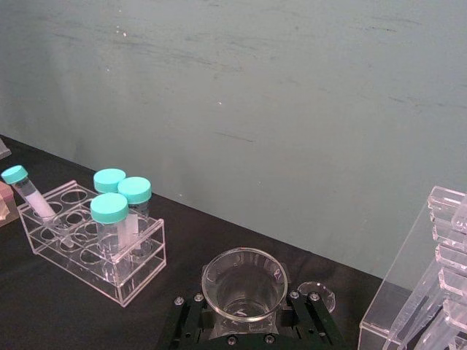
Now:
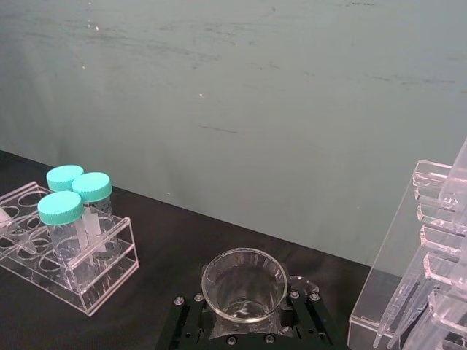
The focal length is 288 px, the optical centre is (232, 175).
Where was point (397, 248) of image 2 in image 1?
[409, 262]
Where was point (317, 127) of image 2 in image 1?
[331, 141]
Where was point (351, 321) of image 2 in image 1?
[361, 326]
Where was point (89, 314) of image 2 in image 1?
[123, 305]
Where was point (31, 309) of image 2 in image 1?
[72, 297]
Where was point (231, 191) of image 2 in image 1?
[243, 197]
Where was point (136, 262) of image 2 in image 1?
[163, 260]
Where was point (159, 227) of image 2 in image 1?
[183, 229]
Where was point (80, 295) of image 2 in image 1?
[118, 287]
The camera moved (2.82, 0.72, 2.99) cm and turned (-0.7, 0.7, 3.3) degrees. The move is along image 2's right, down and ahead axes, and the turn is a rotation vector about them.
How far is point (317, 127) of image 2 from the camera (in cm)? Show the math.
In image 1: (331, 141)
Lens distortion: small
With the camera's turn undone = (331, 141) rotated by (0.7, -0.7, -3.3) degrees = (325, 132)
Parallax in x = 325 - 317 = 8 px, too small to triangulate
Depth ~ 66.5 cm
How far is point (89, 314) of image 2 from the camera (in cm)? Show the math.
In image 1: (123, 305)
Lens distortion: small
With the camera's turn undone = (123, 305) rotated by (0.7, -0.7, -3.3) degrees = (127, 308)
Parallax in x = 127 - 89 = 38 px
Pixels from centre = 127 - 232 = -105 px
Depth = (focal length * move right - pixels from centre * move ahead) / parallax = (288 * 2.82 - (-105) * 2.99) / 38 = (812.16 - (-313.95)) / 38 = 1126.11 / 38 = 29.6 cm
